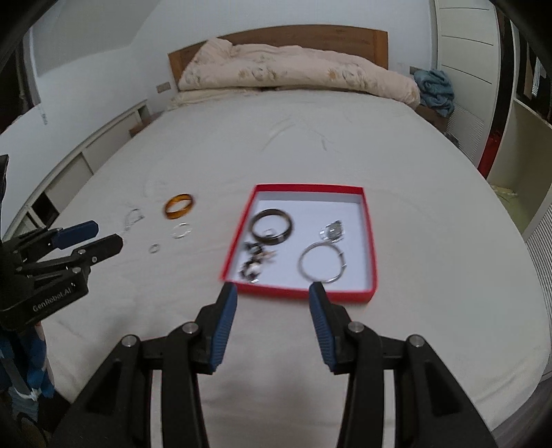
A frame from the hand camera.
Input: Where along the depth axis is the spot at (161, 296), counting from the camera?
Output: 29.7 centimeters
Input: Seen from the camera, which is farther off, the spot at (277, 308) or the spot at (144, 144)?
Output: the spot at (144, 144)
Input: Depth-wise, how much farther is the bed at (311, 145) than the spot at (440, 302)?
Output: 33.0 centimeters
